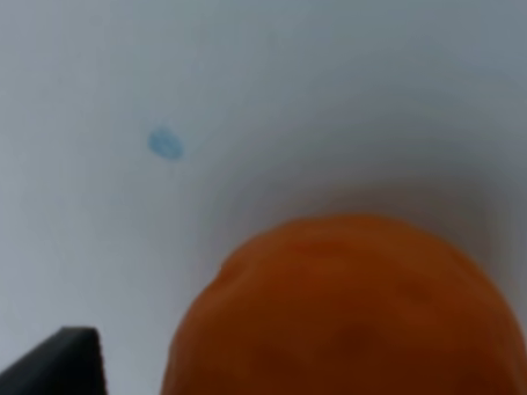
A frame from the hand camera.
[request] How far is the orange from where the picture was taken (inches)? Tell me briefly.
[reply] 4 inches from the camera.
